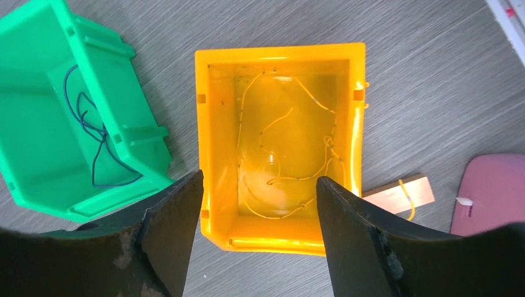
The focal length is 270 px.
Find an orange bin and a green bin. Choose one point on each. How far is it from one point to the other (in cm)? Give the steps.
Orange bin: at (213, 143), depth ≈ 21.1 cm
Green bin: at (38, 148), depth ≈ 25.5 cm
Difference across the image ≈ 17.8 cm
Depth difference = 25.5 − 21.1 = 4.4 cm
Straight-line distance = √(difference across the image² + depth difference²) = √(17.8² + 4.4²) = 18.3 cm
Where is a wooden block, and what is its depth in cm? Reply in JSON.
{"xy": [396, 192], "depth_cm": 25.0}
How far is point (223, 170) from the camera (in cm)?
23.4
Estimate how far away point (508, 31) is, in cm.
23.2
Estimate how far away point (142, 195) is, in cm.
26.2
